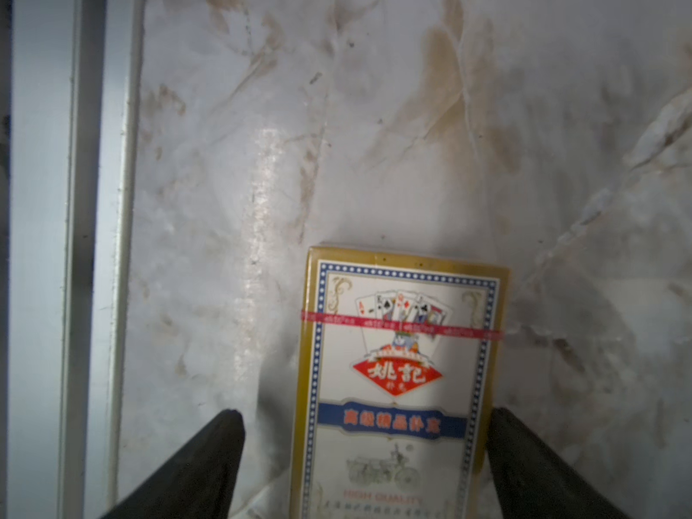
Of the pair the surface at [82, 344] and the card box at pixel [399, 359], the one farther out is the surface at [82, 344].
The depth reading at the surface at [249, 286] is 10.6 cm.
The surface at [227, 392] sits 11.1 cm from the camera.
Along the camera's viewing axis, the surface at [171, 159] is 10.3 cm out.
